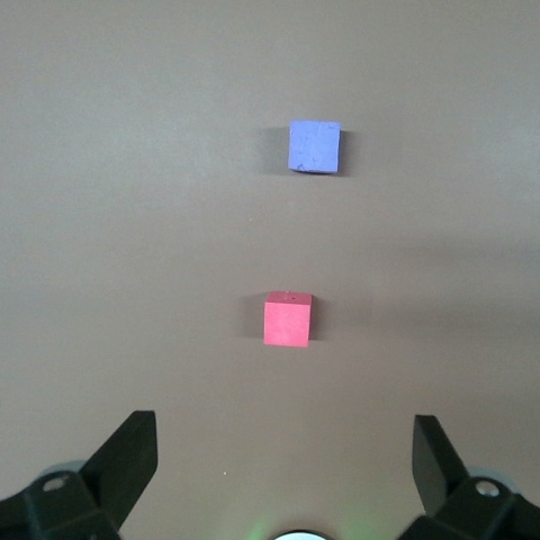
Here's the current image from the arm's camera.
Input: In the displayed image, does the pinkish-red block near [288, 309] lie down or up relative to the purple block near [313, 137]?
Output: Down.
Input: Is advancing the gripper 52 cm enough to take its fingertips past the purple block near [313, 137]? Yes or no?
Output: Yes.
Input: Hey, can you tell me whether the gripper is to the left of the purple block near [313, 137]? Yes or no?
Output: Yes.
